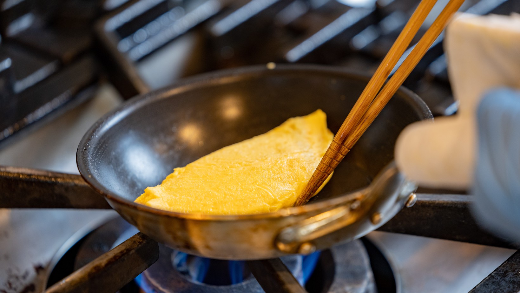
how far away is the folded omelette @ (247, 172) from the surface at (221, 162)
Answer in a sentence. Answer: Between the surface at (221, 162) and the folded omelette @ (247, 172), the distance is 0.9 inches.
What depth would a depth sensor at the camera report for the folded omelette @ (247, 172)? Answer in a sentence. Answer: The range from the camera to the folded omelette @ (247, 172) is 15.6 inches.
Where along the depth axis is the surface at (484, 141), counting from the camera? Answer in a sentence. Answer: The surface at (484, 141) has a depth from the camera of 11.1 inches.
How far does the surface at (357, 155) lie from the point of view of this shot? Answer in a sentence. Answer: From the viewpoint of this photo, the surface at (357, 155) is 16.6 inches away.
